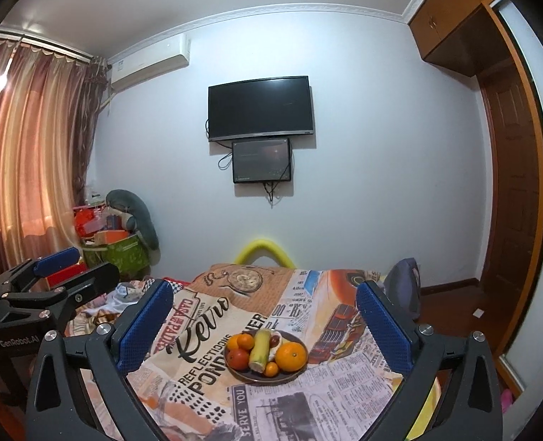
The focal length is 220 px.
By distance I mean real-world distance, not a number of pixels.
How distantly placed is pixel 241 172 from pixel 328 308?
1089 millimetres

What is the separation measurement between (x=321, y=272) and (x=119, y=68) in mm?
2341

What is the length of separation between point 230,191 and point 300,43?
1.306m

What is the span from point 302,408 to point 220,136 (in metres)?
1.520

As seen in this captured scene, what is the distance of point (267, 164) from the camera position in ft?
4.662

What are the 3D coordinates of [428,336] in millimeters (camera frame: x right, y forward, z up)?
(65, 64, -47)

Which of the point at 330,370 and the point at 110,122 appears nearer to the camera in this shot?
the point at 330,370

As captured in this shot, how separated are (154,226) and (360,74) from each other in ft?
6.766

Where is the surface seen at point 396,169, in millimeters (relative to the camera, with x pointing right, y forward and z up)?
(917, 1393, 368)

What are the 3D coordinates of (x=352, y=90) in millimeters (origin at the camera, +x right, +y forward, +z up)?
(601, 1328, 949)

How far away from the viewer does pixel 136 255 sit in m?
1.513

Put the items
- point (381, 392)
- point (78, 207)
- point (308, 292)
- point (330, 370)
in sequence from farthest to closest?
point (78, 207)
point (308, 292)
point (330, 370)
point (381, 392)

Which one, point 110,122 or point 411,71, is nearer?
point 411,71

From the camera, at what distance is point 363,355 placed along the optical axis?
0.416 metres

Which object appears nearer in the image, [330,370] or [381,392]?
[381,392]

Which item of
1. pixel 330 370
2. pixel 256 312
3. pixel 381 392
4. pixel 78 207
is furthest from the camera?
pixel 78 207

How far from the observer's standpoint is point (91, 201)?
1.549m

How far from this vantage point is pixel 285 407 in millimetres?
301

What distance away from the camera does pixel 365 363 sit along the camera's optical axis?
38.9 centimetres

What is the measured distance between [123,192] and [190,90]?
39.37 inches

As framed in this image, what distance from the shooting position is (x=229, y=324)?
0.576m

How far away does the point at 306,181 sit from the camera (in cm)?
148.9

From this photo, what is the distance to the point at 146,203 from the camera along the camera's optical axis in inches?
64.91
